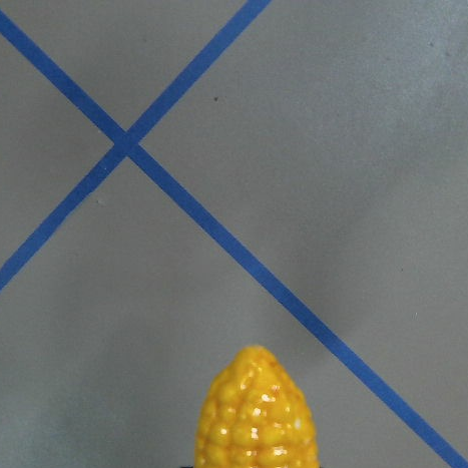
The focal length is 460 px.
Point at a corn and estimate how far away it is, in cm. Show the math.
Location: (256, 430)
Edge pixels: (201, 413), (310, 413)
Apparent span = 310 - 201 = 109 px
Physical span ≈ 3.7 cm
Depth = focal length · physical span / apparent span = 460 · 3.7 / 109 = 15.6 cm
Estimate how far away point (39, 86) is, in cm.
28.0
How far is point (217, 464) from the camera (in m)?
0.146
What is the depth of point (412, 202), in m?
0.283
